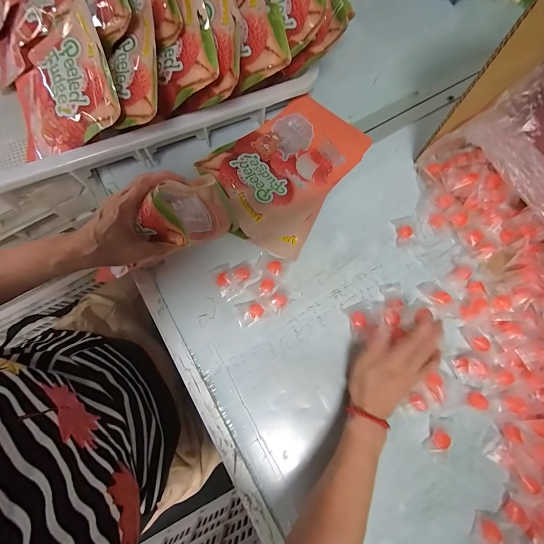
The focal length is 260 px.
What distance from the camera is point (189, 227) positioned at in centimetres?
36.3

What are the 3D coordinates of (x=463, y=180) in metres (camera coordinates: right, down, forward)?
(0.287, -0.137, 0.394)

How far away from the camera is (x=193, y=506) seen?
3.148ft

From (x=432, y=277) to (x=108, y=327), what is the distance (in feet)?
1.834

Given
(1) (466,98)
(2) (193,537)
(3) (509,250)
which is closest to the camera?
(1) (466,98)

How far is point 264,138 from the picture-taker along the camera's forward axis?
1.489 ft

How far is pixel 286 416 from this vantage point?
0.364 meters

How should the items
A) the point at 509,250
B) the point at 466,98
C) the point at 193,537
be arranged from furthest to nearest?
1. the point at 193,537
2. the point at 509,250
3. the point at 466,98

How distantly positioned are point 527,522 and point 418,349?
257mm

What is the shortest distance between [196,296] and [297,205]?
0.697 ft

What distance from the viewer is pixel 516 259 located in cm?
39.4

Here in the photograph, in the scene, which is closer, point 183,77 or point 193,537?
point 183,77

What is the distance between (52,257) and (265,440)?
13.29 inches

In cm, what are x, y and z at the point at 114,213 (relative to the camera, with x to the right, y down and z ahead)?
(-16.5, -6.1, 27.6)

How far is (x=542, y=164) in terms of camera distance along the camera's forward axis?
0.318 meters

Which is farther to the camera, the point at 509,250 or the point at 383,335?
the point at 509,250

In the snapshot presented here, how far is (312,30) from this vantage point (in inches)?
13.25

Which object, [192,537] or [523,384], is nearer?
[523,384]

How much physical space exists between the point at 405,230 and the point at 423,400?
247 mm

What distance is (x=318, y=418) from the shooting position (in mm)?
361

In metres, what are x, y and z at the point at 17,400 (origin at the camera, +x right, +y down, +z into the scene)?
(-0.208, 0.106, 0.216)

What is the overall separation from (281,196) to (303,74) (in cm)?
19.8

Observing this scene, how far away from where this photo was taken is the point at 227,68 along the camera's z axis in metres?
0.334
